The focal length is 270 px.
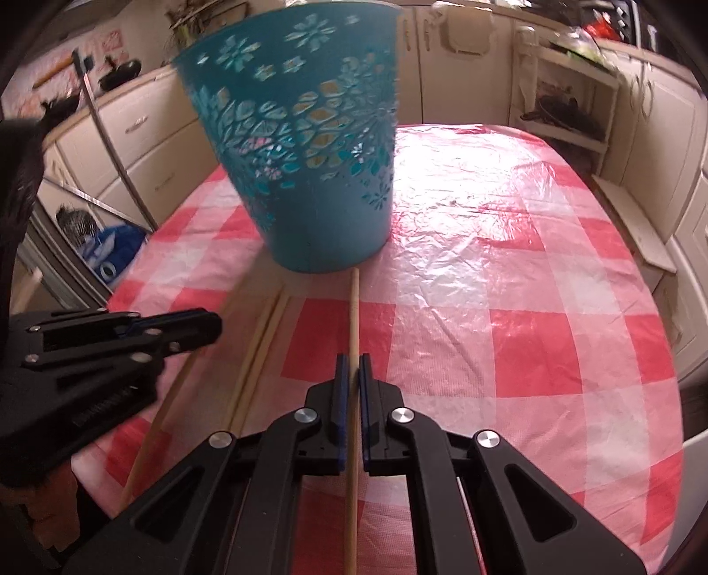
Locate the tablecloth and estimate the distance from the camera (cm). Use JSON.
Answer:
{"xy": [509, 266], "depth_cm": 16.6}

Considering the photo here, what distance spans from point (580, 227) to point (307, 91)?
24.3 cm

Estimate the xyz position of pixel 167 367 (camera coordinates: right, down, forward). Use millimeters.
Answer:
(-128, 49, 149)

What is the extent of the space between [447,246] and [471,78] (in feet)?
3.418

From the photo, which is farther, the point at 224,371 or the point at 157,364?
the point at 224,371

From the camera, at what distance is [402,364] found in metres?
0.137

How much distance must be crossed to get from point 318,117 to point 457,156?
0.756 ft

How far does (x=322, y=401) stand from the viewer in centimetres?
8.8

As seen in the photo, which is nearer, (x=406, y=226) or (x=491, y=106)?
(x=406, y=226)

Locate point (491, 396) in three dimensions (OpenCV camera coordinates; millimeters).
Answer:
(69, 50, 117)

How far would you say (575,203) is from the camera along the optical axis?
19.7 centimetres

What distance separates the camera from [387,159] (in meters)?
0.142

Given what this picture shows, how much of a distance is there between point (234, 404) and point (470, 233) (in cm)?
19.7

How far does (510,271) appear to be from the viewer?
16.3 centimetres

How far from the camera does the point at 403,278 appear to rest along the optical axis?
0.173 meters

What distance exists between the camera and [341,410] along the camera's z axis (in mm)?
81

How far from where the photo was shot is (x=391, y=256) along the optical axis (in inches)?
7.32

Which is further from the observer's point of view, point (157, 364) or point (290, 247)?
point (290, 247)

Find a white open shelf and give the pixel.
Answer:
[567, 106]
